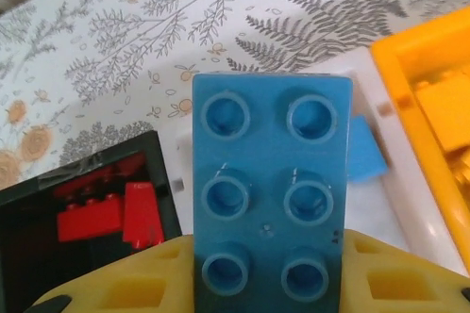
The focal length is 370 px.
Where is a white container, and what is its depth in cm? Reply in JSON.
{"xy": [382, 215], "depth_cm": 23.8}
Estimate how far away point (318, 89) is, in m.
0.072
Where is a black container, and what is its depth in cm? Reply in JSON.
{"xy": [9, 219], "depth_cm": 22.2}
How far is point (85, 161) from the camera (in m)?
0.209
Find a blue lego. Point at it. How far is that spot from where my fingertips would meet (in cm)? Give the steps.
Where the fingertips would meet: pixel (265, 250), depth ~ 9.4 cm
Blue lego: pixel (268, 173), depth ~ 7.4 cm
Forward = object depth - fingertip depth = 7.4 - 9.4 = -2.0 cm
Right of the fingertips ~ 0.0 cm
Down from the fingertips ~ -2.3 cm
Total distance = sqrt(forward**2 + right**2 + down**2) = sqrt((-2.0)**2 + 0.0**2 + (-2.3)**2) = 3.0 cm
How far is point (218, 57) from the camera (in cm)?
29.2
